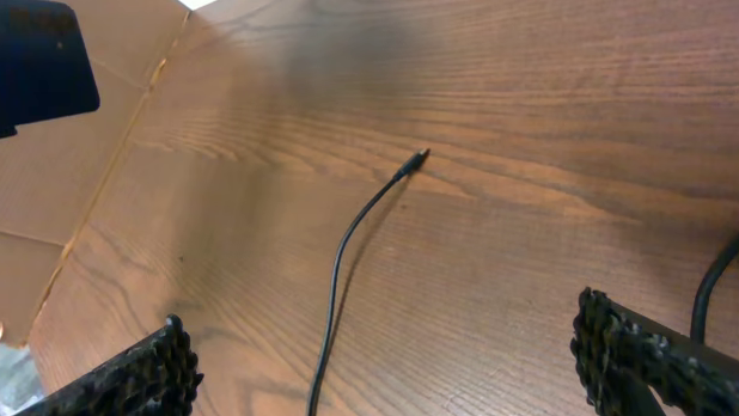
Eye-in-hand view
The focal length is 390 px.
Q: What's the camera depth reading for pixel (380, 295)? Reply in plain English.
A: The distance between the lens and pixel (380, 295) is 0.302 m.
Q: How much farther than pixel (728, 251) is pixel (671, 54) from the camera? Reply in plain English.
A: The distance from the camera to pixel (671, 54) minus the distance to pixel (728, 251) comes out to 0.048 m.
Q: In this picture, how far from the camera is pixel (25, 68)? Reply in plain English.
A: Pixel (25, 68) sits 0.241 m from the camera.
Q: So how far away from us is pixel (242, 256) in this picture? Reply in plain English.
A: Along the camera's viewing axis, pixel (242, 256) is 0.431 m out.
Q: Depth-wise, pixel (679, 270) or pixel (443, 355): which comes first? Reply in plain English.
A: From the camera's viewpoint, the closer of pixel (679, 270) and pixel (443, 355) is pixel (679, 270).
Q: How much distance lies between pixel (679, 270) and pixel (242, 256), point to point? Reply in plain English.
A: Pixel (679, 270) and pixel (242, 256) sit about 0.381 m from each other.
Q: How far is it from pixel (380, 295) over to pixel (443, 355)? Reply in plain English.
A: The distance separating pixel (380, 295) and pixel (443, 355) is roughly 0.067 m.
